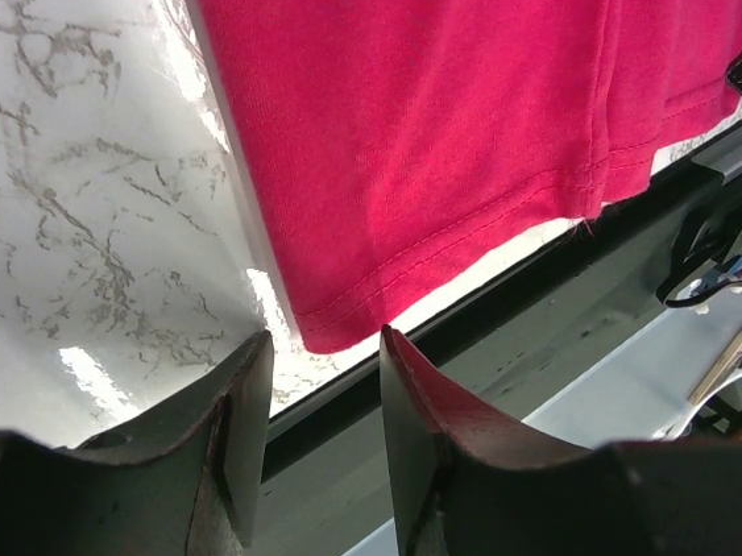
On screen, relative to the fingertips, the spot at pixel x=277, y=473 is lower.
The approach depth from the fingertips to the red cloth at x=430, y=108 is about 3.4 cm.
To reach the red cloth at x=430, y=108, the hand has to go right.
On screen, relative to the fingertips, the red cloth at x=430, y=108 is higher.
